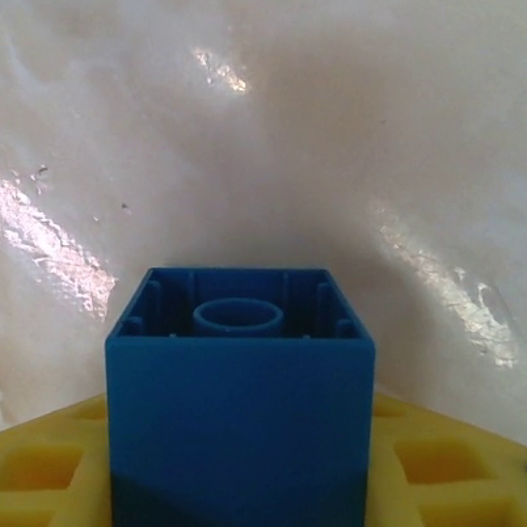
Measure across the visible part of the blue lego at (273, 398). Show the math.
Physical size: about 3.0 cm
Edges: (108, 398), (371, 398)
Size in pixels = 371 - 108 = 263 px
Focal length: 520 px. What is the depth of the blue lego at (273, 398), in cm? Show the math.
Distance = focal length * physical size / size in pixels = 520 * 3.0 / 263 = 5.9 cm
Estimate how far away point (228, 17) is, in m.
0.086
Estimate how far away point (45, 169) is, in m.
0.093
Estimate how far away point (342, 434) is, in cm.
5.9
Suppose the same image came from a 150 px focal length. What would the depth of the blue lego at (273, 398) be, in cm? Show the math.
Distance = focal length * physical size / size in pixels = 150 * 3.0 / 263 = 1.7 cm
